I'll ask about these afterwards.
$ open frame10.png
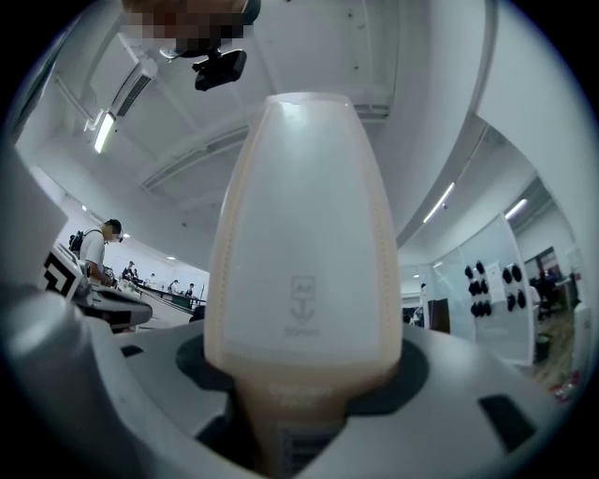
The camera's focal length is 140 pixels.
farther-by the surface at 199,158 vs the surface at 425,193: 0.96 m
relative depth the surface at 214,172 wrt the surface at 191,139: 0.90 m
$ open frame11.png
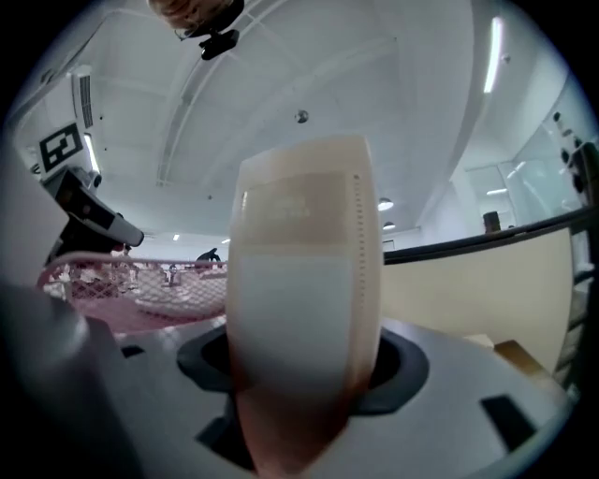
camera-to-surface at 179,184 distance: 3.24 m
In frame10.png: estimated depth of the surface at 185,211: 3.77 m
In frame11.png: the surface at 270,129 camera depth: 2.32 m
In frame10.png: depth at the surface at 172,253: 3.57 m
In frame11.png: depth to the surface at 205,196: 3.81 m
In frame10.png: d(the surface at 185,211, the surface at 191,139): 2.92 m
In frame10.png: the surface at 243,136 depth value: 1.80 m
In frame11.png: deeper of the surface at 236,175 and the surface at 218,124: the surface at 236,175
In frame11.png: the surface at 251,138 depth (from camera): 2.45 m
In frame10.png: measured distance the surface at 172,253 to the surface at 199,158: 3.27 m
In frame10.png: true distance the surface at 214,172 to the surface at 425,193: 3.55 m
